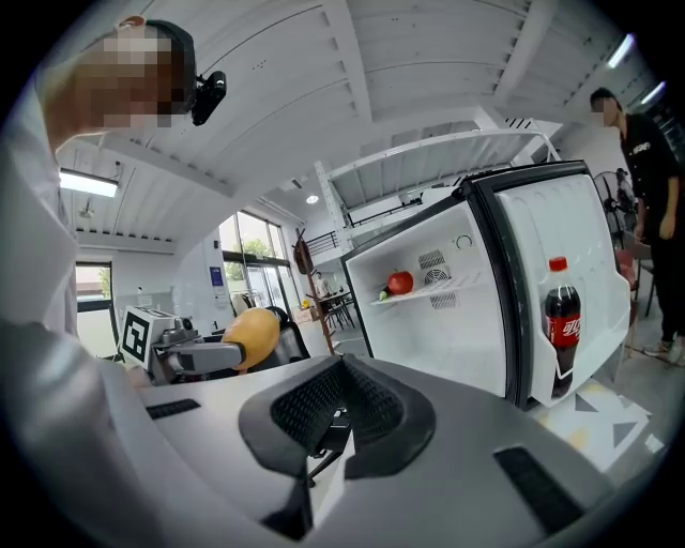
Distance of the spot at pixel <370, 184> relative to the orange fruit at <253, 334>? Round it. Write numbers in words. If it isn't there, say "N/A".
four feet
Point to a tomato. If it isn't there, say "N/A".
<399, 282>
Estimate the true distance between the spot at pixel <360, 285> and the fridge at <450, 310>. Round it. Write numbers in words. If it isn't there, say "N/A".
one foot
